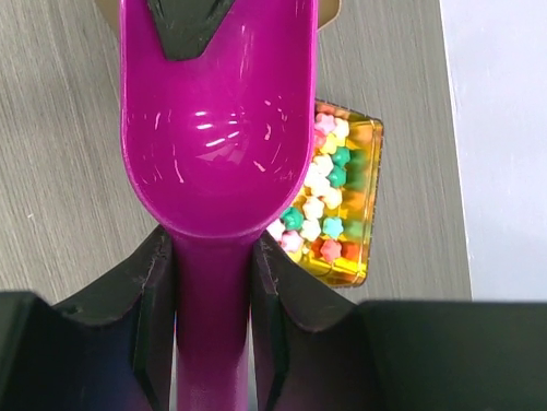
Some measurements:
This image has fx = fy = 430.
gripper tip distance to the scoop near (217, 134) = 0.04 m
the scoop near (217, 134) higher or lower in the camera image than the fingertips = higher
